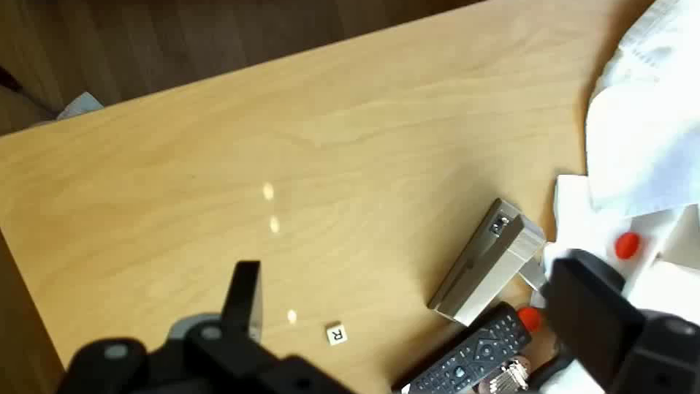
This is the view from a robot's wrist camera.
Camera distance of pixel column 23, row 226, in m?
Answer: approximately 0.461 m
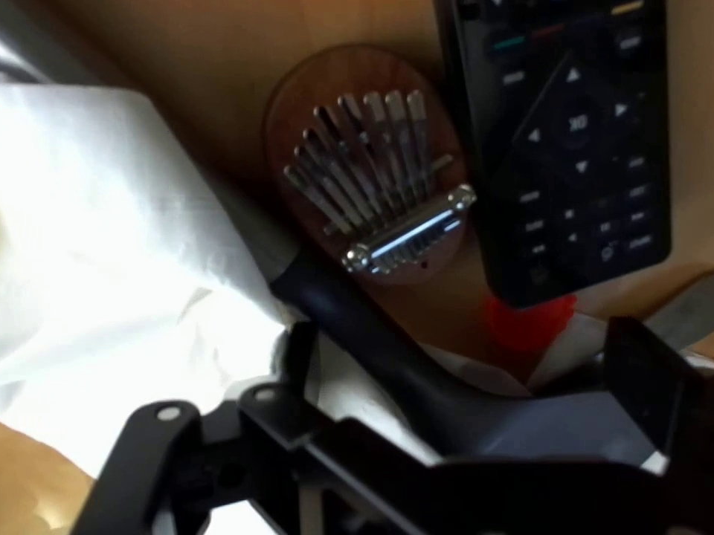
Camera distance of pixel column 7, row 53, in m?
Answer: approximately 0.116 m
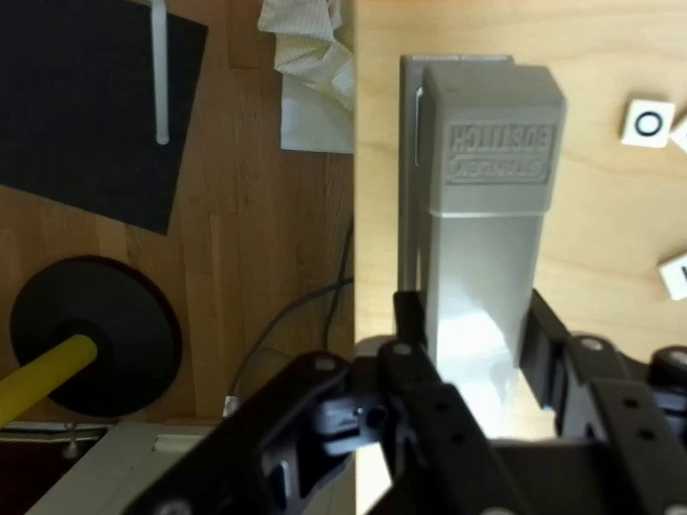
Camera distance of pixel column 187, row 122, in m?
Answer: approximately 1.021 m
